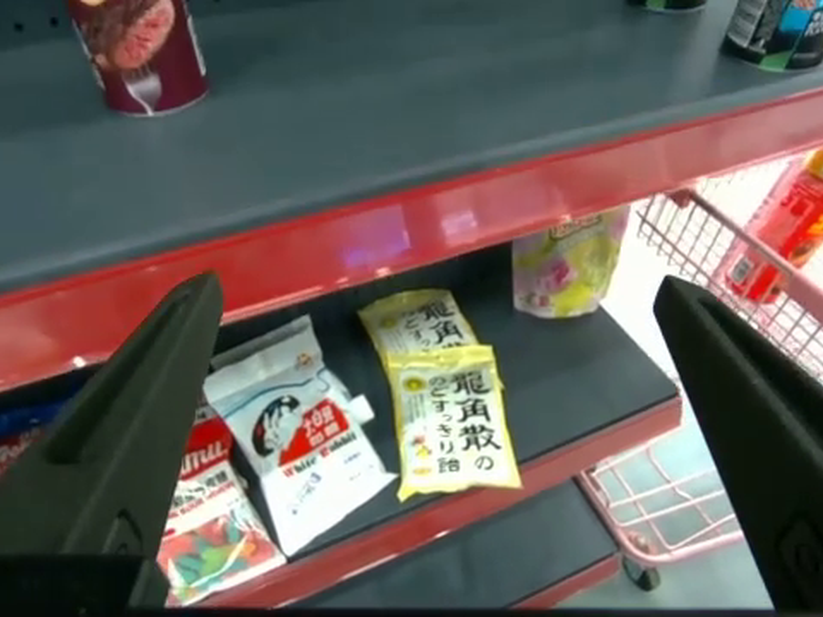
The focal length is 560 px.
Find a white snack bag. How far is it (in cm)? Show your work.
Pixel: (273, 391)
Opposite edges: (248, 458), (364, 401)
Apparent size = √((364 − 248)² + (458 − 401)²) = 129 px
Physical size ≈ 14.0 cm
Distance = focal length × physical size / apparent size = 560 × 14.0 / 129 = 60.8 cm
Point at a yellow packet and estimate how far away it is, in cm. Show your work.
Pixel: (456, 451)
Opposite edges: (396, 427), (505, 415)
Apparent size = √((505 − 396)² + (427 − 415)²) = 110 px
Physical size ≈ 12.5 cm
Distance = focal length × physical size / apparent size = 560 × 12.5 / 110 = 63.6 cm
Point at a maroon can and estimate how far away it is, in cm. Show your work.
Pixel: (136, 33)
Opposite edges: (93, 63), (194, 34)
Apparent size = √((194 − 93)² + (63 − 34)²) = 105 px
Physical size ≈ 6.2 cm
Distance = focal length × physical size / apparent size = 560 × 6.2 / 105 = 33.1 cm
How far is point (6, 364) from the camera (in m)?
0.246
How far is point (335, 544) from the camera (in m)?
0.570
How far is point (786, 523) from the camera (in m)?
0.085
